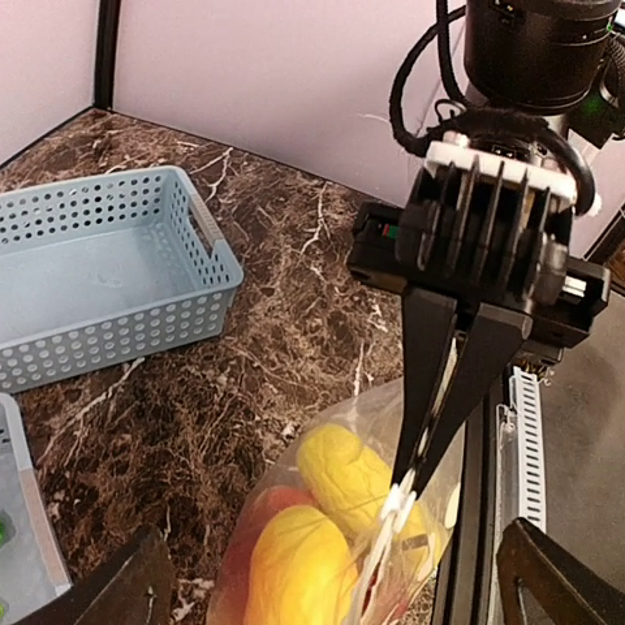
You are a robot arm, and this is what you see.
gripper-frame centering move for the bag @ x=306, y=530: 12 millimetres to the left, then 82 millimetres down.
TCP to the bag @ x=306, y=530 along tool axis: 71 millimetres.
